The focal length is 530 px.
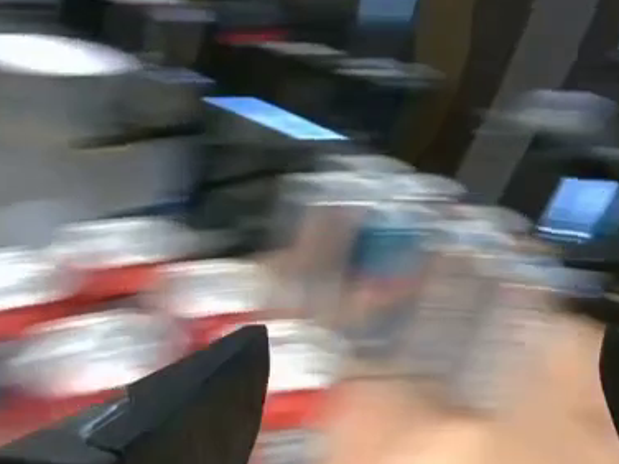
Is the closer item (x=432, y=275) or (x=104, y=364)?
(x=104, y=364)

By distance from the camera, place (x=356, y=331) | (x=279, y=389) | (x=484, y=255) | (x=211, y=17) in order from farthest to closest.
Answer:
1. (x=211, y=17)
2. (x=356, y=331)
3. (x=484, y=255)
4. (x=279, y=389)

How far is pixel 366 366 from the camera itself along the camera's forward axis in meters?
0.464

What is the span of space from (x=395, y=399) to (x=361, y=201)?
167 mm

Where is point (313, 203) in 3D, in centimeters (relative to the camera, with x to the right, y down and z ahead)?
(0.5, -2.4, 45.9)

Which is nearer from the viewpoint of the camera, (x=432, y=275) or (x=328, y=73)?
(x=432, y=275)

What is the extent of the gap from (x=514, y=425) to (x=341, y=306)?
0.181 metres

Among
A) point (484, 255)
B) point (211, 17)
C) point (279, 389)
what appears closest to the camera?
point (279, 389)

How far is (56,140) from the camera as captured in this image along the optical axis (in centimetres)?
264.9

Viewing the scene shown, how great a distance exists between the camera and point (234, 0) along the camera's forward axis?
274.0 cm

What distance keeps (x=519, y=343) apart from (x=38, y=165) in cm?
242.7

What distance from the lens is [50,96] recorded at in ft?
10.252

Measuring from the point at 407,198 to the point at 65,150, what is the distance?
96.63 inches

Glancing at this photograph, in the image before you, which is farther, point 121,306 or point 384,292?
point 384,292

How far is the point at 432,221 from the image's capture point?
43.0 cm

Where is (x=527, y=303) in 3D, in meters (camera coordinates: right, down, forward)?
(0.169, 0.055, 0.394)

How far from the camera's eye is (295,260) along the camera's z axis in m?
0.495

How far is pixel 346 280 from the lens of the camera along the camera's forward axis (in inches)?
18.26

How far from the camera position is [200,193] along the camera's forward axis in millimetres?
2378

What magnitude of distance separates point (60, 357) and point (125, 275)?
0.189ft

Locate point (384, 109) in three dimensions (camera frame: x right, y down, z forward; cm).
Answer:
(38.5, -62.1, 271.3)

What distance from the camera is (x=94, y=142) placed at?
2744 mm

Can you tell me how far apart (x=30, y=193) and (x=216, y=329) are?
2.175 m
